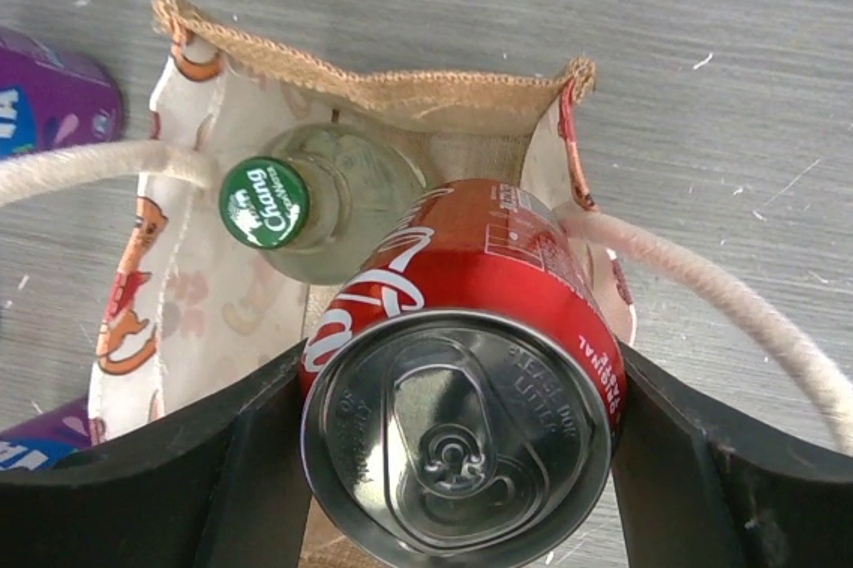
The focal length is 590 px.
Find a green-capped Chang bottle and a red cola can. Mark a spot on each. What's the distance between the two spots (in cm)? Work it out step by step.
Green-capped Chang bottle: at (324, 191), depth ≈ 17.9 cm
Red cola can: at (465, 379), depth ≈ 9.8 cm
Difference in the image plane ≈ 6.2 cm
Depth difference = 17.9 − 9.8 = 8.1 cm
Straight-line distance = √(difference in the image plane² + depth difference²) = √(6.2² + 8.1²) = 10.2 cm
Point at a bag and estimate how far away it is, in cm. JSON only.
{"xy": [201, 310], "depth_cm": 24.2}
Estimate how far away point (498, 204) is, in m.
0.150
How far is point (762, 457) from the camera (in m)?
0.073
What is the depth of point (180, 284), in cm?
22.4
